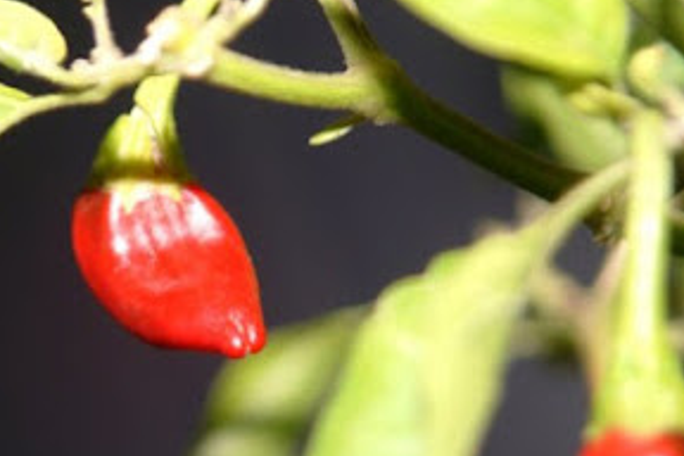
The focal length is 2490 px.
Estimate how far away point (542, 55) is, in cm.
20.8
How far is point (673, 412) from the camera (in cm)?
20.2
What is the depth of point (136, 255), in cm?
26.5
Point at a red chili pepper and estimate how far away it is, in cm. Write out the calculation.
Pixel: (169, 264)
Endpoints: (81, 193), (264, 343)
Apparent size = √((264 - 81)² + (343 - 193)²) = 237 px
Real size ≈ 2.5 cm
Depth = focal length · real size / apparent size = 2490 · 2.5 / 237 = 26.3 cm
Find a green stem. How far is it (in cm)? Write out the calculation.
Pixel: (385, 108)
Endpoints: (219, 55), (575, 174)
Apparent size = √((575 - 219)² + (174 - 55)²) = 375 px
Real size ≈ 3.7 cm
Depth = focal length · real size / apparent size = 2490 · 3.7 / 375 = 24.6 cm
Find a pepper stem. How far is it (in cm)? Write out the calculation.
Pixel: (644, 307)
Endpoints: (642, 433), (647, 112)
Apparent size = √((647 - 642)² + (433 - 112)²) = 321 px
Real size ≈ 2.6 cm
Depth = focal length · real size / apparent size = 2490 · 2.6 / 321 = 20.2 cm
